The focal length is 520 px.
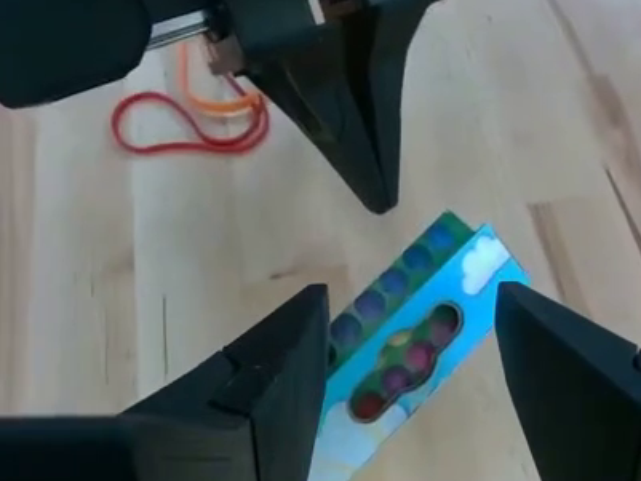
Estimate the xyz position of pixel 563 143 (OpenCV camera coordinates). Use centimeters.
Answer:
(11.9, -4.8, 24.2)

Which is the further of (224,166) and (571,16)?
(571,16)

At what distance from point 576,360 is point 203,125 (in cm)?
22.0

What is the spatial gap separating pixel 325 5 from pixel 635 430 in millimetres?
155

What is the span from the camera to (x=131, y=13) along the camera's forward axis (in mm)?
127

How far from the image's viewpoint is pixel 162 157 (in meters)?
0.252

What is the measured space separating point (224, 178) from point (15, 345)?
0.109 m

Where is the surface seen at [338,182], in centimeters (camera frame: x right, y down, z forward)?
(0.9, -2.7, 24.2)

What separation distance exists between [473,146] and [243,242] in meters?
0.117

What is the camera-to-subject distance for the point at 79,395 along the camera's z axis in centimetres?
21.4

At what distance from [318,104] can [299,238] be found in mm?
80

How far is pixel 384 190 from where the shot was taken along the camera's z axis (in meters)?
0.189

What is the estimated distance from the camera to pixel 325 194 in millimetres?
240

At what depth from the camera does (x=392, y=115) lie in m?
0.178

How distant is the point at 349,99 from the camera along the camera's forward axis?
6.63 inches

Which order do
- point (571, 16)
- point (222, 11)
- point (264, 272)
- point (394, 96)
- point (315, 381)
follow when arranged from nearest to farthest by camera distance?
point (315, 381) < point (222, 11) < point (394, 96) < point (264, 272) < point (571, 16)

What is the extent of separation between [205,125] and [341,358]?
0.171 meters

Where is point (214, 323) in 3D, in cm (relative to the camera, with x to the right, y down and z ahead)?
(-4.3, 3.4, 22.1)

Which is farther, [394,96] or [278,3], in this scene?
[394,96]

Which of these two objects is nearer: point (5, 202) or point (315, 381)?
point (315, 381)

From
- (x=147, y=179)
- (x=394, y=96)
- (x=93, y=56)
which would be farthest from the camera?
(x=147, y=179)

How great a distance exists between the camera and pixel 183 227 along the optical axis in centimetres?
23.8

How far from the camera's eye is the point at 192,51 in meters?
0.274
